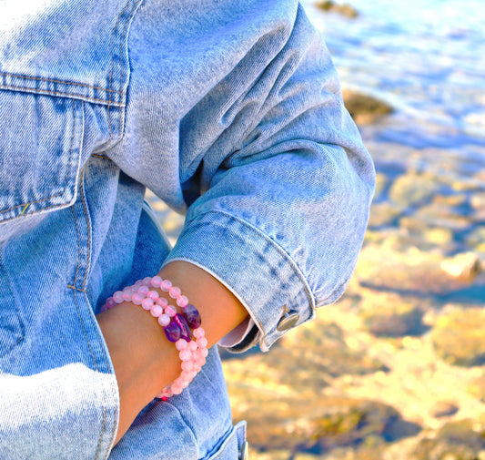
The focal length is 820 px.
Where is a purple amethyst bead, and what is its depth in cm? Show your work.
Position in the image: (183, 327)
Edge pixels: (176, 313), (189, 341)
Apparent size = sqrt((189 - 176)**2 + (341 - 313)**2) = 31 px
Physical size ~ 1.8 cm
Depth = focal length * physical size / apparent size = 820 * 1.8 / 31 = 47.6 cm
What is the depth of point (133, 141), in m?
0.497
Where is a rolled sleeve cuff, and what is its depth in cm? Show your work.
Position in the image: (247, 273)
Edge pixels: (193, 219), (298, 324)
Apparent size = sqrt((298 - 193)**2 + (324 - 219)**2) = 148 px
Physical size ~ 9.5 cm
Depth = focal length * physical size / apparent size = 820 * 9.5 / 148 = 52.6 cm
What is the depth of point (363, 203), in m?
0.575
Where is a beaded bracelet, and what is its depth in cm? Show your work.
Position in the image: (170, 324)
Edge pixels: (141, 280), (197, 372)
Apparent size = sqrt((197 - 141)**2 + (372 - 280)**2) = 108 px
Physical size ~ 6.6 cm
Depth = focal length * physical size / apparent size = 820 * 6.6 / 108 = 50.1 cm
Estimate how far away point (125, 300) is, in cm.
50.1
